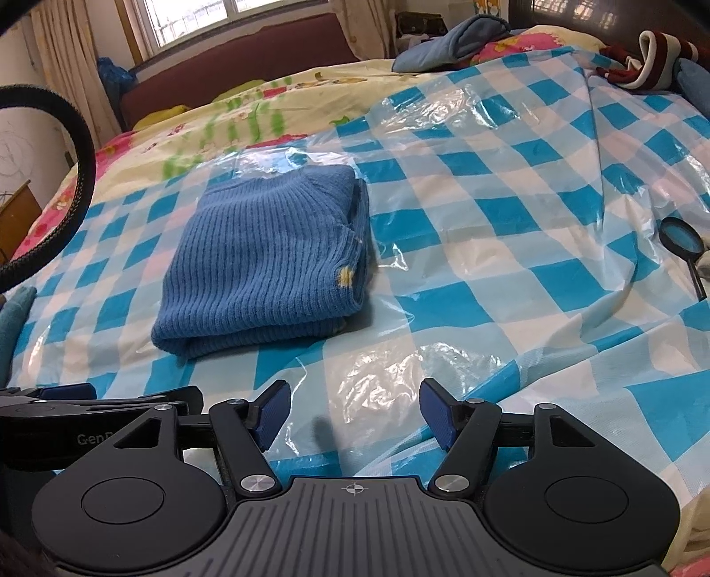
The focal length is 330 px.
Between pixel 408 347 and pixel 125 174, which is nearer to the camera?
pixel 408 347

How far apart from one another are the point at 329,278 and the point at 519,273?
0.148 meters

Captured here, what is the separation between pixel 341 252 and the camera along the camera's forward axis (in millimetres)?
234

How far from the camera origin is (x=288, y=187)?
0.312 meters

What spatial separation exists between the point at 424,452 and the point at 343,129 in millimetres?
530

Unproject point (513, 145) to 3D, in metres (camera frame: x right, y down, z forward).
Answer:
(0.214, -0.221, 0.378)

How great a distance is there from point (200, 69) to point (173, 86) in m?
0.214

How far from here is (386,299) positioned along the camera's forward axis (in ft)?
0.800

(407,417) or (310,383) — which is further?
(310,383)

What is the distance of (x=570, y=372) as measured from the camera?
140 mm

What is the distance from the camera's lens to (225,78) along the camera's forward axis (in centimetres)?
158.1

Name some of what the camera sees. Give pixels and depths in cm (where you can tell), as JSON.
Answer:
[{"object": "sweater", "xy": [266, 262], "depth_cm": 25.4}, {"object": "magnifying glass", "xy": [681, 243]}, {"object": "maroon-and-white garment", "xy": [651, 58]}]

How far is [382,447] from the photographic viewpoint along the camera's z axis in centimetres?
16.5

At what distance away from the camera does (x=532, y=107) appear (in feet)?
1.265

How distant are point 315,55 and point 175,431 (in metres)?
2.144

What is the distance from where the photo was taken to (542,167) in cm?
34.2

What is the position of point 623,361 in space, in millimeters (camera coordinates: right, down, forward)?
(148, 29, 138)

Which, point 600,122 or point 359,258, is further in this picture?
point 600,122
